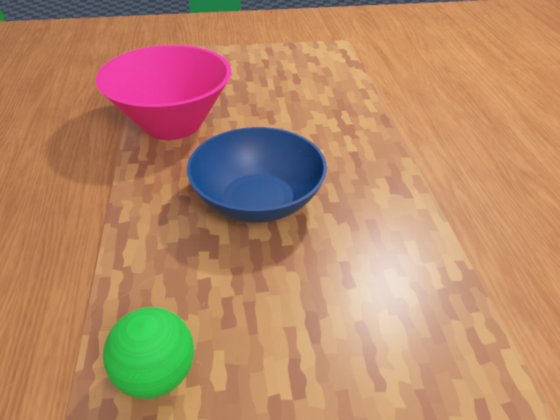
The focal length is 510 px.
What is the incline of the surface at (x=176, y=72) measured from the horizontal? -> ~59°
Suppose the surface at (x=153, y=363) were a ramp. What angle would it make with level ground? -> ~50°
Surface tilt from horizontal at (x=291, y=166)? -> ~47°
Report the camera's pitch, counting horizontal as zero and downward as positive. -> ~42°
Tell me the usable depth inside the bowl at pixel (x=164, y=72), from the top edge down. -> ~0.060 metres
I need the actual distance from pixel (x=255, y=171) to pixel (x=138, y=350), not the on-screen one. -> ~0.247 metres
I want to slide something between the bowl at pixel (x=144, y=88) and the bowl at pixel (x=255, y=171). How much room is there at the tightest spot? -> ~0.040 metres
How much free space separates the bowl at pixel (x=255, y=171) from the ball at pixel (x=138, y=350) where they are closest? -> ~0.105 metres
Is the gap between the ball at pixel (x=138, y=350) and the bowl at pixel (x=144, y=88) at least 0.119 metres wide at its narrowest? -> yes
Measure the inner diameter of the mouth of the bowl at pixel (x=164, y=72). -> ~0.132 metres
